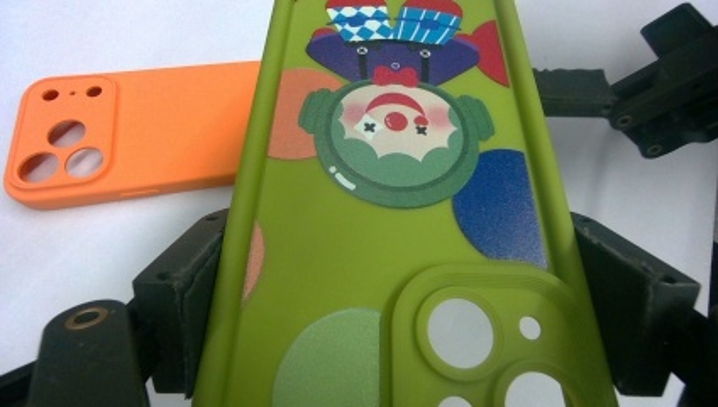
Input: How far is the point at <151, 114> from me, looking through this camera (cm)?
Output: 19.0
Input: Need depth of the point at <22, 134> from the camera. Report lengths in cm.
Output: 17.5
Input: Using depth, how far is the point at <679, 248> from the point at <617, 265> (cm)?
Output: 19.6
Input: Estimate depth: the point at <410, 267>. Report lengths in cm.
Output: 7.1
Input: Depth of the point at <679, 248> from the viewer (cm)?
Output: 20.6
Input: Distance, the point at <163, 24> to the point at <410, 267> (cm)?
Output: 24.6
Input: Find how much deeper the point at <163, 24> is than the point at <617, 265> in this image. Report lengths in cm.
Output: 16.8
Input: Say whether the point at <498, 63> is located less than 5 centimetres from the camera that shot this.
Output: nope
